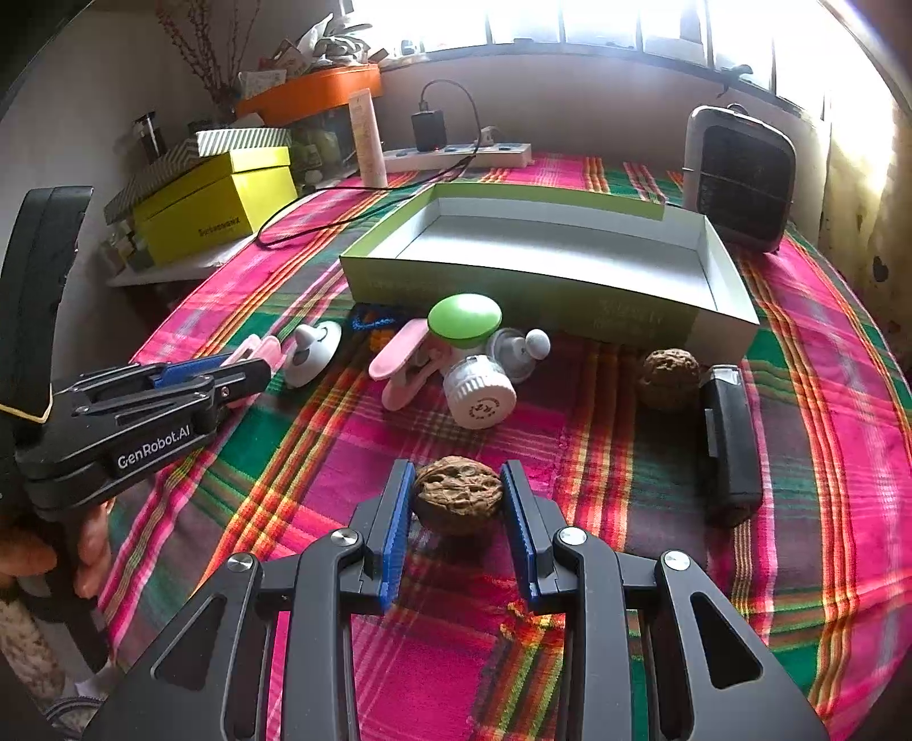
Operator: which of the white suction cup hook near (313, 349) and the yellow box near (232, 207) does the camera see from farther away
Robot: The yellow box is further.
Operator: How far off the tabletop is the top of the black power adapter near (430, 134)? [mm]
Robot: Its top is 85 millimeters up.
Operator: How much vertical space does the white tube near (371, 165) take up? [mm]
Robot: It's 138 millimeters tall.
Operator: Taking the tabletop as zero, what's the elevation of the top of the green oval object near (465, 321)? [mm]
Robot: Its top is 30 millimeters up.
